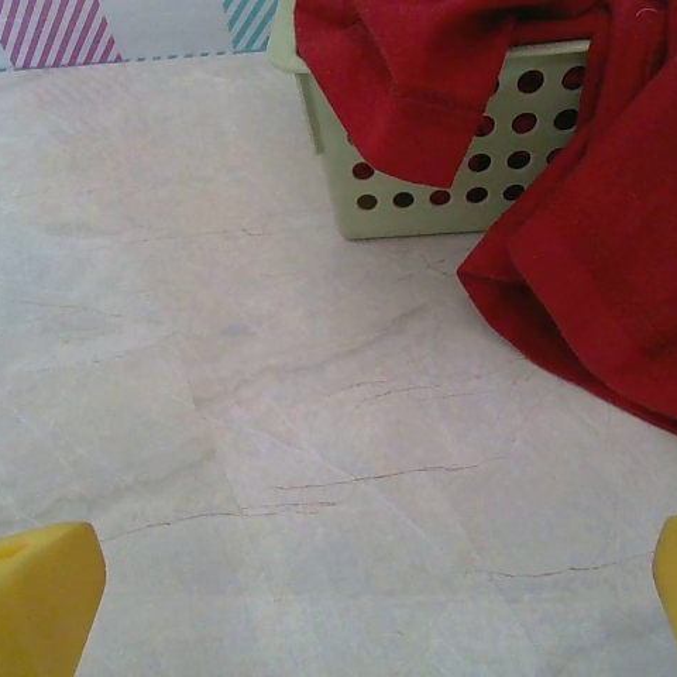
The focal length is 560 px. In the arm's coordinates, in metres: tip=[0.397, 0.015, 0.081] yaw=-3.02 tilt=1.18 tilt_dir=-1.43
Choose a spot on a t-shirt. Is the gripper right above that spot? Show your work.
T-shirt: pixel (657, 268)
Spot straight below the gripper: (394, 646)
Gap right in the picture ≈ 0.083 m
Gap up in the picture ≈ 0.090 m
Picture right, in the arm's axes = (cos(yaw), sin(yaw)) = (cos(-3.02), sin(-3.02)) = (-0.993, -0.121)
Picture up, in the arm's axes = (-sin(yaw), cos(yaw)) = (0.121, -0.993)
Move = gap right * picture right + gap up * picture up = 0.083 * (-0.993, -0.121) + 0.090 * (0.121, -0.993) = (-0.072, -0.099) m
Goal = tip + move = (0.397, 0.015) + (-0.072, -0.099) = (0.325, -0.084) m
Distance to move = sqrt((-0.072)^2 + (-0.099)^2) = 0.122 m
Lined up (within 0.02 m)? 0.122 >= 0.02, so no
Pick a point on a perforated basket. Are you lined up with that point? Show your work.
Perforated basket: pixel (384, 219)
Spot straight below the gripper: (394, 646)
Gap right in the picture ≈ 0.002 m
Gap up in the picture ≈ 0.158 m
Picture right, in the arm's axes = (cos(yaw), sin(yaw)) = (cos(-3.02), sin(-3.02)) = (-0.993, -0.121)
Picture up, in the arm's axes = (-sin(yaw), cos(yaw)) = (0.121, -0.993)
Move = gap right * picture right + gap up * picture up = 0.002 * (-0.993, -0.121) + 0.158 * (0.121, -0.993) = (0.017, -0.157) m
Goal = tip + move = (0.397, 0.015) + (0.017, -0.157) = (0.414, -0.142) m
Distance to move = sqrt(0.017^2 + (-0.157)^2) = 0.158 m
Lined up (within 0.02 m)? 0.158 >= 0.02, so no
